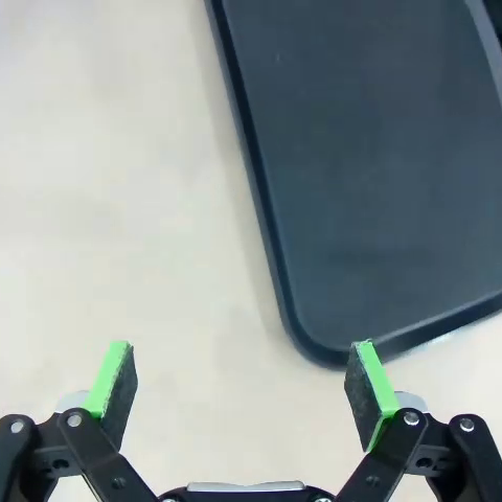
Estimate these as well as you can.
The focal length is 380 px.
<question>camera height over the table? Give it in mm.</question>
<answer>252 mm.</answer>
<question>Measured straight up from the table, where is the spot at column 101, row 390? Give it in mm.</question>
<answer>146 mm.</answer>
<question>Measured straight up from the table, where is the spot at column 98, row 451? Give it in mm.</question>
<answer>173 mm.</answer>
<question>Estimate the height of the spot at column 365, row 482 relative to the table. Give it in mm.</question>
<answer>193 mm.</answer>
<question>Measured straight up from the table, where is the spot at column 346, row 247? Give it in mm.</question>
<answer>0 mm.</answer>
